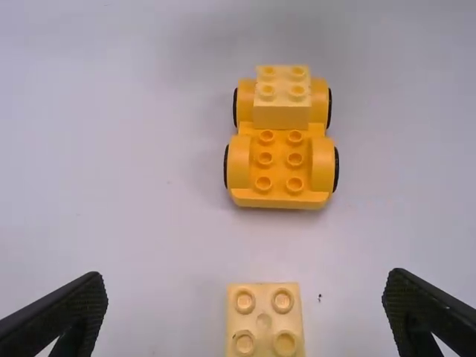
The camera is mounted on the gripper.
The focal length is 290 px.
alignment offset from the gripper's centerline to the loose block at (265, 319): Right 8mm and down 31mm.
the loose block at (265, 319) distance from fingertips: 34mm.
